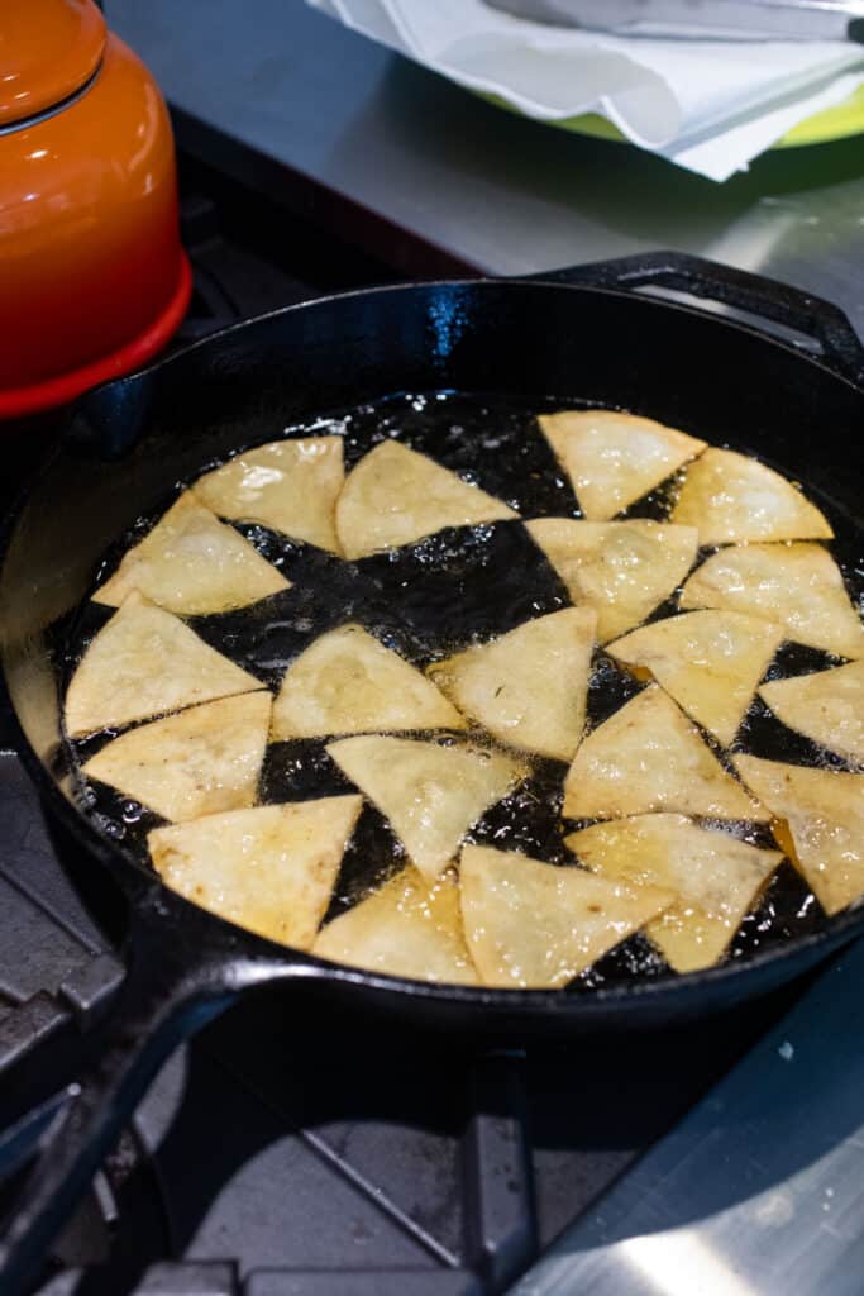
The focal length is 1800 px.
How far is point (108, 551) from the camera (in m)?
0.794
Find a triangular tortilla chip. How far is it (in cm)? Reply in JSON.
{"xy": [543, 916], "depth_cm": 63.4}
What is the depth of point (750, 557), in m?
0.802
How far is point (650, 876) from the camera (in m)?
0.657
